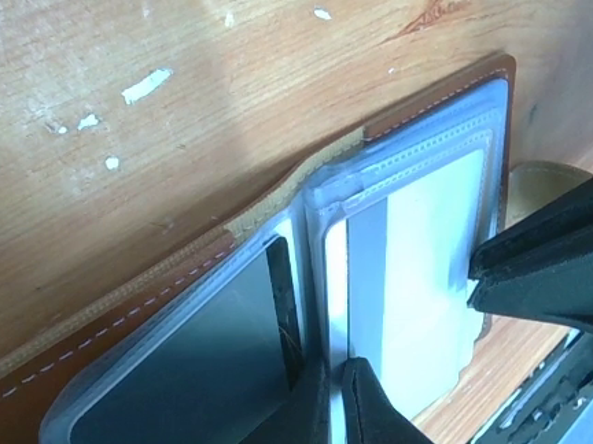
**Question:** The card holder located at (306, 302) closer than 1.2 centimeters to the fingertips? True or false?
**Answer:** false

